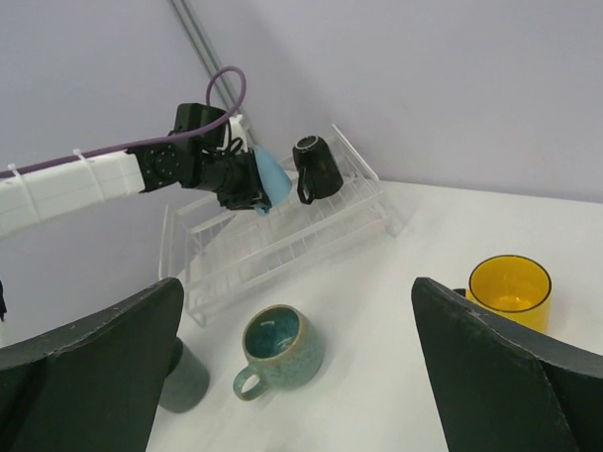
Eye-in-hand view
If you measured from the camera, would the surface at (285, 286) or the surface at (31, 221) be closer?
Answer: surface at (31, 221)
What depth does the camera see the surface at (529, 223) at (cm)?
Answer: 61.4
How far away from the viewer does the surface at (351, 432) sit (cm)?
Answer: 47.6
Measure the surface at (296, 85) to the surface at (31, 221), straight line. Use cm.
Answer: 56.9
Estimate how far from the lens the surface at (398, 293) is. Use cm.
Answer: 60.6
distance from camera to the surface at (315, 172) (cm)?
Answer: 75.6
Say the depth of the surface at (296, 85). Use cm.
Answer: 81.5
